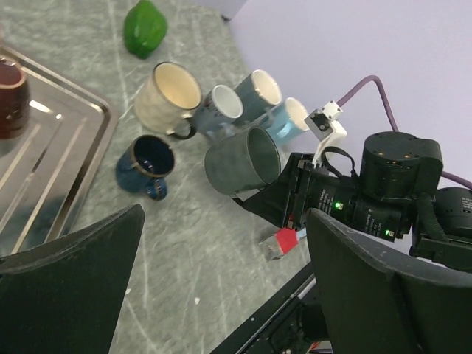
Which way would a fan aimed from the navy mug at the brown cup push the air, left or right as seen by the camera?
left
Would a gripper entering from the right border of the photo reach the metal tray at column 49, row 165 sooner than one entering from the left border?
no
If you rotated the image a full 360 degrees, which side of the navy mug would the brown cup be on, left or right?
left
Nudging the metal tray at column 49, row 165 so it sits further from the image's vertical centre line means moving it which way, right or left?
left
If this image loads line by line from the bottom up, which of the brown cup or the navy mug appears on screen first?
the navy mug
